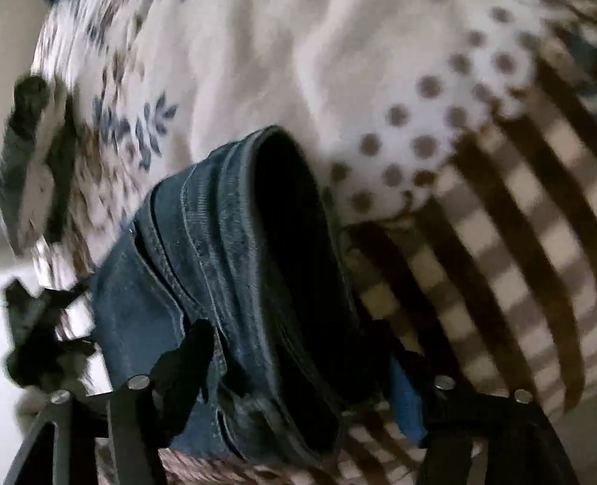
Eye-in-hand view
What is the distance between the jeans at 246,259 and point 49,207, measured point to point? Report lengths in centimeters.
Just about 55.5 cm.
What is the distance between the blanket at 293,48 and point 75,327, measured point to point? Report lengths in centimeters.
Just about 77.0 cm.
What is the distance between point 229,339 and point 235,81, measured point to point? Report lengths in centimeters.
Just about 14.5 cm.
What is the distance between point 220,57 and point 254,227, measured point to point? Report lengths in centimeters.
Just about 13.6 cm.
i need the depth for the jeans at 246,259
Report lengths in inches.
3.7 in or so.
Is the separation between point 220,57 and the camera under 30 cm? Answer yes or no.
yes
